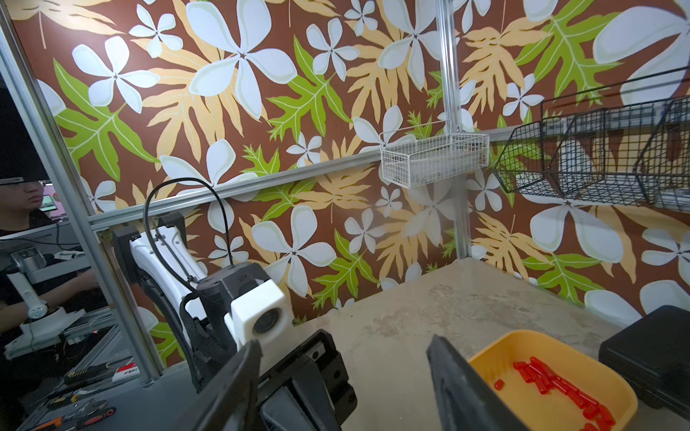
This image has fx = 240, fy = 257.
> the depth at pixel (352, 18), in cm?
66 cm.
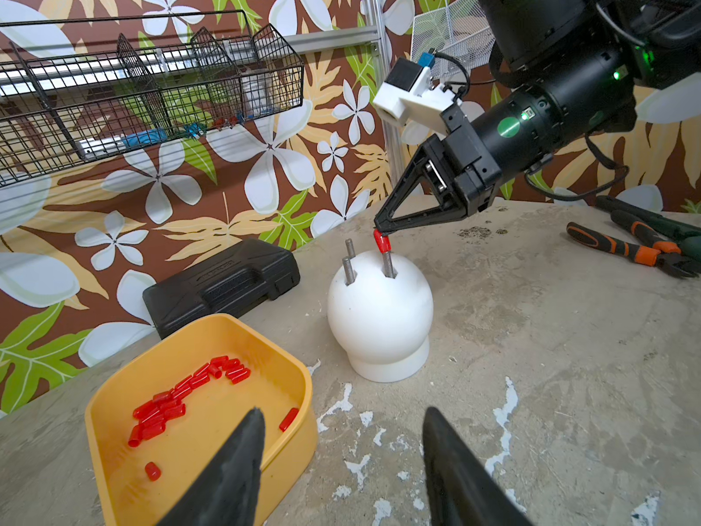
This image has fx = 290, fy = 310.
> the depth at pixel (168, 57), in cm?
47 cm.
